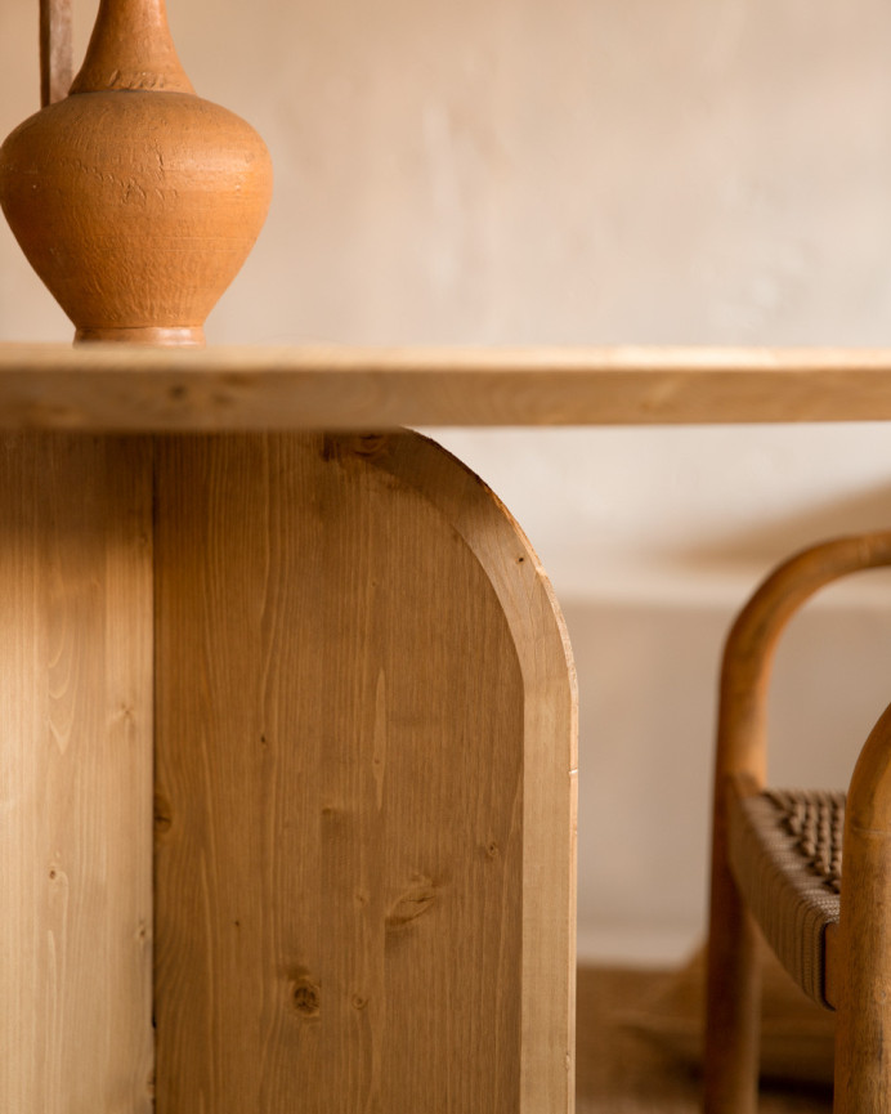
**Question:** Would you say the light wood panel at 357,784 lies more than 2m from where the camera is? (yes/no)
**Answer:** no

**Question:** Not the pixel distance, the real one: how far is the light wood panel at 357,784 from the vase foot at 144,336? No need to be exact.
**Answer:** 0.3m

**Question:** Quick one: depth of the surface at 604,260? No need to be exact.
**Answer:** 2.1m

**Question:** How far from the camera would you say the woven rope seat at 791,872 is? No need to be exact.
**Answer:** 1.3m

